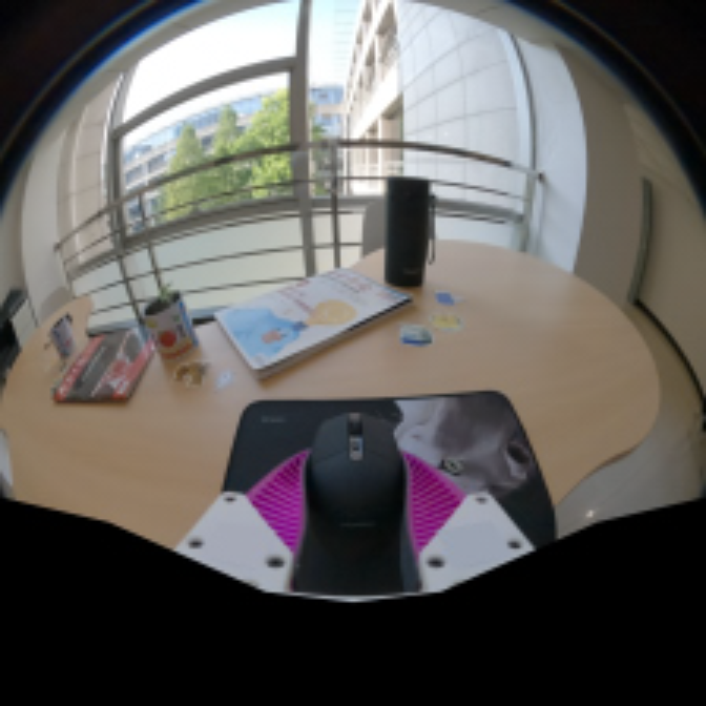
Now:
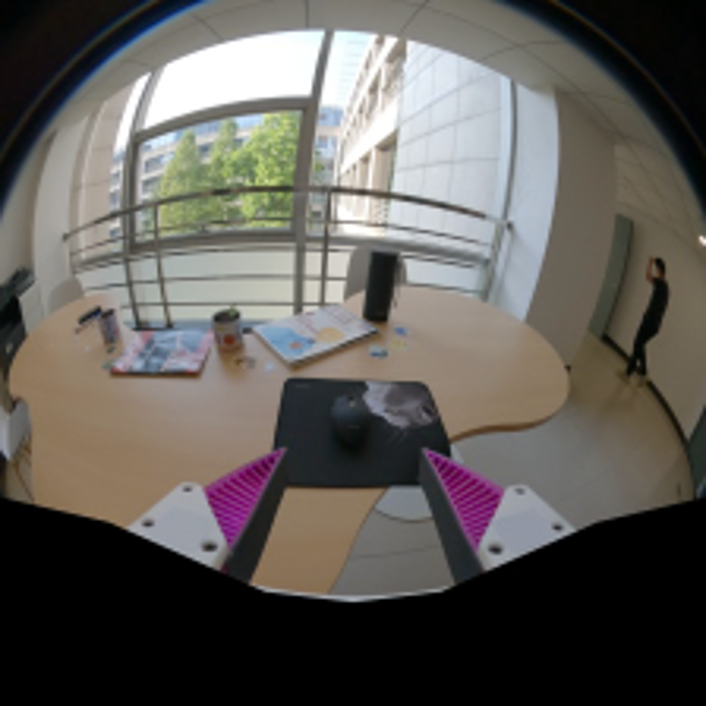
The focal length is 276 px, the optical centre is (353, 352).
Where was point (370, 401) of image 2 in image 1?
[408, 446]
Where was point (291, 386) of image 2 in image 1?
[253, 419]
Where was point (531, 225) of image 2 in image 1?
[564, 174]
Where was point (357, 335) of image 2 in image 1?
[378, 310]
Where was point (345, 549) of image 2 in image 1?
out of view
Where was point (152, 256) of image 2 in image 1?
[144, 248]
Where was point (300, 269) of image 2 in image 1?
[309, 238]
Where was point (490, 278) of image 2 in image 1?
[525, 236]
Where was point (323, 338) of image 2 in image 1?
[319, 320]
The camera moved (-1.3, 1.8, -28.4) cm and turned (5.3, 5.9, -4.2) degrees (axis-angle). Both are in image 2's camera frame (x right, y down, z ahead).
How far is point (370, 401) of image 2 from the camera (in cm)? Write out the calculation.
Match in image 1: (408, 446)
Lens distortion: small
Without the rotation = (408, 446) rotated by (-5.3, -5.9, 4.2) degrees = (372, 477)
Shift in y = 477 - 401 = 76 px
Pixels from centre = 477 - 352 = 125 px
Depth = (focal length * move down - pixels from centre * move ahead) / shift = (276 * 1.8 - 125 * (-28.4)) / 76 = (496.8 - (-3550)) / 76 = 4046.8 / 76 = 53.2 cm
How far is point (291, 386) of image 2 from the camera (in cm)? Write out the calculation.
Match in image 1: (253, 419)
Lens distortion: too large to triangulate
Estimated depth ≈ 53.7 cm
